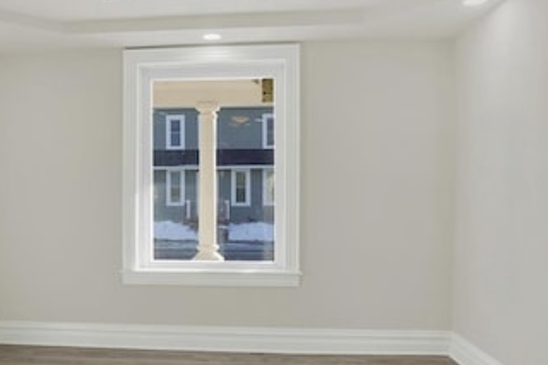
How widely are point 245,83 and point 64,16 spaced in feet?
4.85

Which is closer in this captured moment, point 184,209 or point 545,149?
point 545,149

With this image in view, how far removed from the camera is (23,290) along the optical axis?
13.7ft

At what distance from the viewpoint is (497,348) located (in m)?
3.47

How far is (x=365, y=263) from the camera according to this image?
419 cm

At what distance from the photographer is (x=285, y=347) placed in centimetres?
414

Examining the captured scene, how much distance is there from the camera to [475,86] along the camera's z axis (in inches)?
152

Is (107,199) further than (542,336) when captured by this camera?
Yes

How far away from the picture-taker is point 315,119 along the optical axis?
4.20 meters

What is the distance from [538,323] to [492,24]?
1.86 m

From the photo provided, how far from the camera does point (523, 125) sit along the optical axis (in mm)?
3196

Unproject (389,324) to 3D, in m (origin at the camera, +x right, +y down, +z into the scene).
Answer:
(0.87, 1.10, 4.20)

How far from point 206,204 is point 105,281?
1.03m

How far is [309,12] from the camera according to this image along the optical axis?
377 cm

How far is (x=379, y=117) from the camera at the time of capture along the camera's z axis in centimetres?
421

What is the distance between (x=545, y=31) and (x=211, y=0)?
1946mm

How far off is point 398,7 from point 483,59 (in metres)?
0.67

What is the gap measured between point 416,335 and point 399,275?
47 cm

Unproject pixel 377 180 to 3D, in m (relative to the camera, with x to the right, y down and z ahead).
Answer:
(0.78, -0.01, 4.21)

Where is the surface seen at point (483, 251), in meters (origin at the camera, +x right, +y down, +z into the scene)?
(1.38, 0.46, 3.70)
